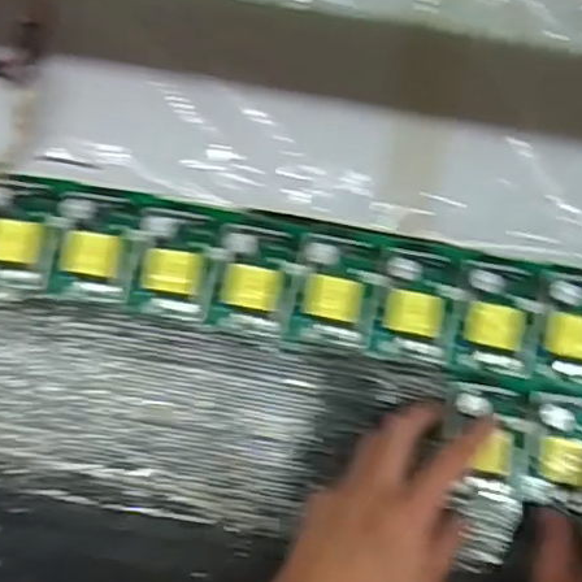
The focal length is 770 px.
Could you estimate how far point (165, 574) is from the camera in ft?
1.78

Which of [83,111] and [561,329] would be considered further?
[83,111]

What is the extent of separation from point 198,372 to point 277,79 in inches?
9.70

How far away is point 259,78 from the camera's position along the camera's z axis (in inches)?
24.78

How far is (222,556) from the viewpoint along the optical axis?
1.770 ft

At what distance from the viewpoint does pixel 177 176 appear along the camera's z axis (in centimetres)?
62.5

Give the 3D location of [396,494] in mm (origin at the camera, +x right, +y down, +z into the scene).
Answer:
(62, 120, 450)

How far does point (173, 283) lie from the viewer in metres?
0.54

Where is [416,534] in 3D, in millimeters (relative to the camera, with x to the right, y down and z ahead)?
(73, 141, 444)

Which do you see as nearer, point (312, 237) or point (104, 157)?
point (312, 237)

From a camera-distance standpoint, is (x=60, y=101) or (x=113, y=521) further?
(x=60, y=101)

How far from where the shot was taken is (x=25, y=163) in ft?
2.07

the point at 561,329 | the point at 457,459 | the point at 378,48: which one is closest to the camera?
the point at 457,459

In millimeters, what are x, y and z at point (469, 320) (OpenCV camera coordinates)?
(125, 20, 534)

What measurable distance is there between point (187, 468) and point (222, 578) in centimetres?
8.0

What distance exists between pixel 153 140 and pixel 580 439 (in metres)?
0.40

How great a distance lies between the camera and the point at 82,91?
622 millimetres

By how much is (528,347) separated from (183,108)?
0.33 m

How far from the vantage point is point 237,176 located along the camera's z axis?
0.62 m

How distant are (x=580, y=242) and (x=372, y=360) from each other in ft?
0.64

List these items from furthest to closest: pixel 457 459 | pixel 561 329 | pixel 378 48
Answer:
pixel 378 48, pixel 561 329, pixel 457 459

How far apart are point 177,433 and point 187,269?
4.58 inches

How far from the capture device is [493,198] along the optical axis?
0.60 metres
